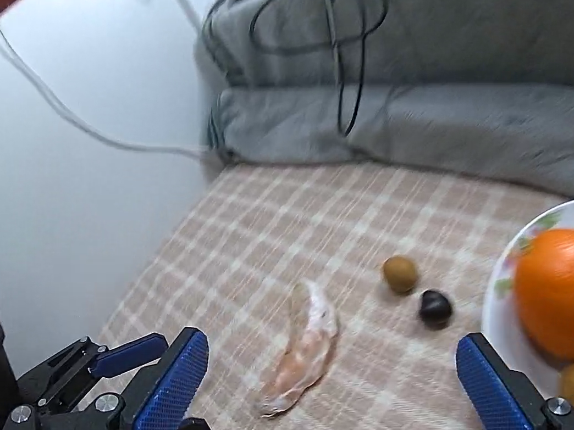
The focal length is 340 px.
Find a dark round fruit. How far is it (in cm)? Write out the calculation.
Location: (437, 310)
Edges: (433, 328), (438, 291)
Size in pixels = sqrt((438 - 433)**2 + (328 - 291)**2) = 37 px
Actual size ~ 2.4 cm
Depth = focal length * actual size / size in pixels = 340 * 2.4 / 37 = 22.1 cm
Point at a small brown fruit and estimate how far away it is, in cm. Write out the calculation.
Location: (401, 273)
Edges: (390, 257), (411, 290)
Size in pixels = sqrt((411 - 390)**2 + (290 - 257)**2) = 39 px
Actual size ~ 2.8 cm
Depth = focal length * actual size / size in pixels = 340 * 2.8 / 39 = 24.4 cm
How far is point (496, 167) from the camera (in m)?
0.260
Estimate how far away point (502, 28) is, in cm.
20.6
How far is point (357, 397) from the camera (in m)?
0.205
